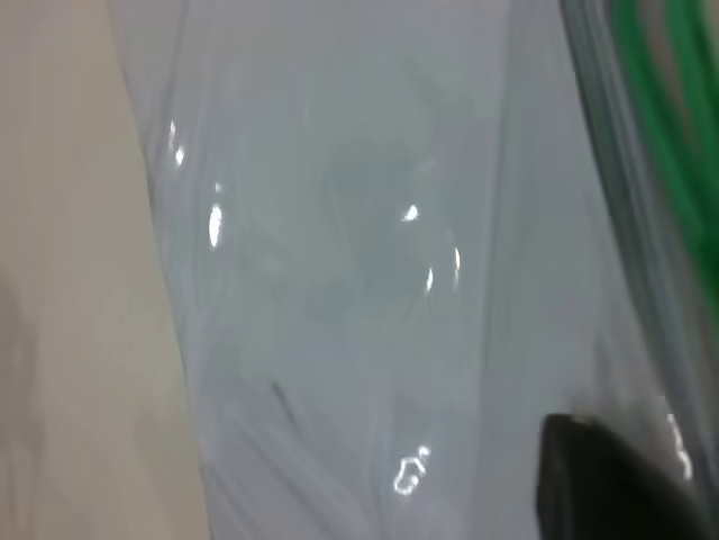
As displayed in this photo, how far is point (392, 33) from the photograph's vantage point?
0.21 metres

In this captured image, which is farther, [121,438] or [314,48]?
[121,438]

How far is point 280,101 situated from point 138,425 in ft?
0.60

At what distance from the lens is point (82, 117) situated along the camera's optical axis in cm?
38.2

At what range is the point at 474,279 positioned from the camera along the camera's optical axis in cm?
18.9

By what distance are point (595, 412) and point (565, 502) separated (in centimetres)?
7.5

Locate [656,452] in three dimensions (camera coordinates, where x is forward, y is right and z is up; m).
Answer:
(0.153, 0.067, -0.039)

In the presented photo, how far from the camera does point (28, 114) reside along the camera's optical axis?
1.450ft

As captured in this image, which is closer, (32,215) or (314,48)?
(314,48)

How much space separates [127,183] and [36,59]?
0.494 ft

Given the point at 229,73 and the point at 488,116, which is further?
the point at 229,73

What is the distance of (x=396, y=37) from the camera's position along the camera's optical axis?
20.6cm

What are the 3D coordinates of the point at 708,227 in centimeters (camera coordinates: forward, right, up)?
(14.4, 7.4, 1.0)

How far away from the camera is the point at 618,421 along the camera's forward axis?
158 millimetres

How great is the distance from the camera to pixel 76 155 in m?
0.39

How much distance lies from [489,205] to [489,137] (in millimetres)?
18

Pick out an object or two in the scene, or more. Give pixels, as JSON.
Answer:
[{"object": "zipper", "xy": [663, 135]}, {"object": "bag", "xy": [338, 281]}]

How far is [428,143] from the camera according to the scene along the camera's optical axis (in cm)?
19.8
